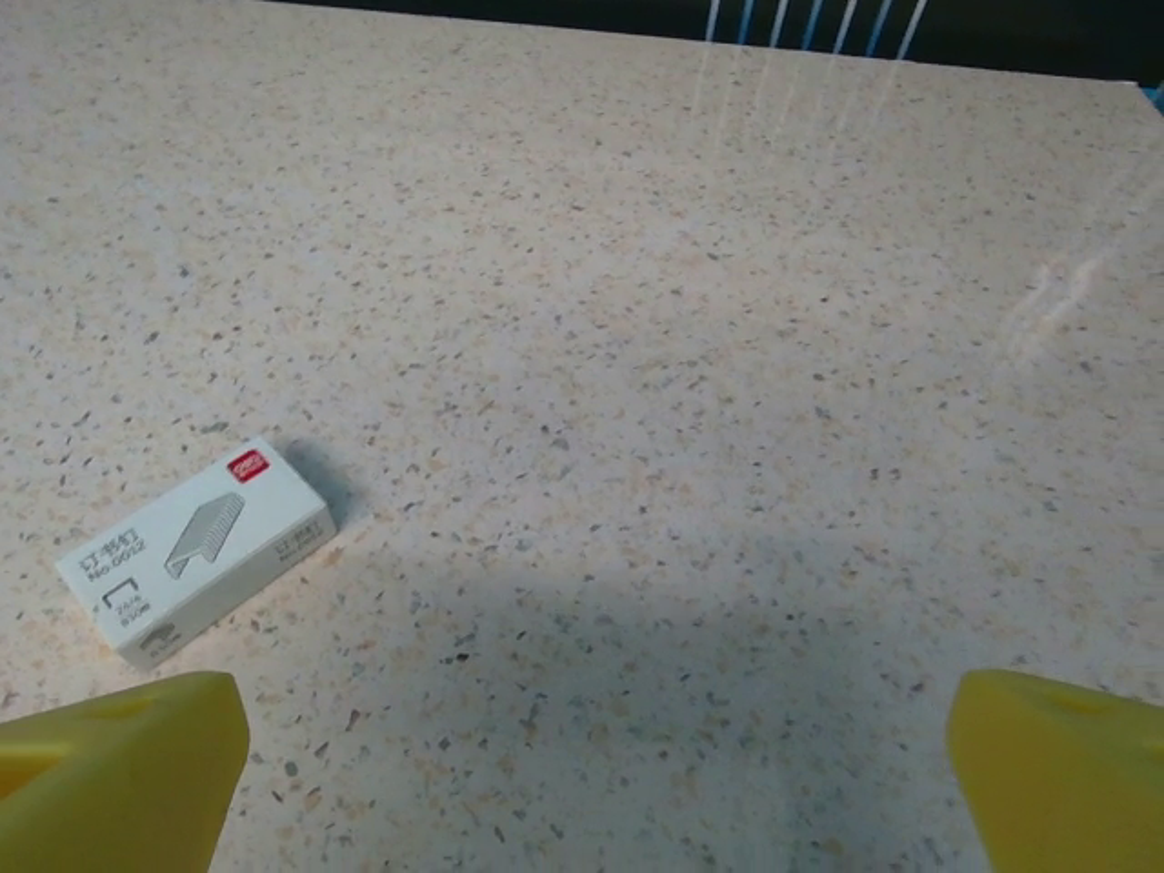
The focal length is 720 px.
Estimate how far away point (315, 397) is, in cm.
21.8
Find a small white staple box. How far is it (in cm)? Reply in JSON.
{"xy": [164, 573], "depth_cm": 16.3}
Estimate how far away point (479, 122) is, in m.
0.318
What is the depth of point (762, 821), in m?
0.154
